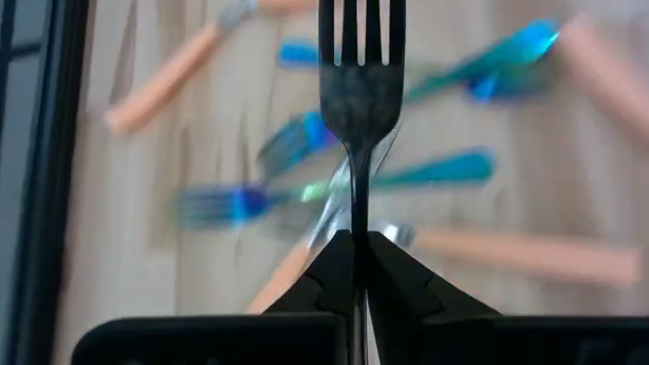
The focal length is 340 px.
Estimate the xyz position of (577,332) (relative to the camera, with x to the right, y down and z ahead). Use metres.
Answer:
(0.026, 0.016, 0.034)

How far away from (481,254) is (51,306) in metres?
0.30

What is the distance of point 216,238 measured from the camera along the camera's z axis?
0.772 feet

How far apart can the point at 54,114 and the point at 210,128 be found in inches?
5.29

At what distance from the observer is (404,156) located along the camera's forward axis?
0.716 ft

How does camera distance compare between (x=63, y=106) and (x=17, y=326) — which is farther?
(x=63, y=106)

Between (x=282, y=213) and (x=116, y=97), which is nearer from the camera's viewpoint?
(x=282, y=213)

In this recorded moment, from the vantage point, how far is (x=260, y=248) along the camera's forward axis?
0.23 meters

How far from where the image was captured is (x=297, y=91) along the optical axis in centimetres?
24.3

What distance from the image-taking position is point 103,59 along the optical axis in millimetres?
288

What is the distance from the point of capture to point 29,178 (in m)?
0.26

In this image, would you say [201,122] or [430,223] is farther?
[201,122]

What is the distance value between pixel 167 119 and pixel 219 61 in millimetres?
59

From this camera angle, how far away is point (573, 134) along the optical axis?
0.653ft

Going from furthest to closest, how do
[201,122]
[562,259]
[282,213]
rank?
[201,122], [282,213], [562,259]

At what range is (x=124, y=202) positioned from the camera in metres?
0.26

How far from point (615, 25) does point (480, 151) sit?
0.11 meters

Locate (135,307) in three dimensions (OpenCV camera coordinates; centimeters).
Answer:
(-13.3, 8.8, 23.9)

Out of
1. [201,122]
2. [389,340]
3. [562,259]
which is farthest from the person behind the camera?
[201,122]

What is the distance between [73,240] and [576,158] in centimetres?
35.1

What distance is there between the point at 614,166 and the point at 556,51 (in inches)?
3.06

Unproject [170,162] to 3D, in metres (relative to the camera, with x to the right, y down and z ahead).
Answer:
(-0.114, -0.015, 0.255)

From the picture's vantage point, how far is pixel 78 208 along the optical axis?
26.5cm
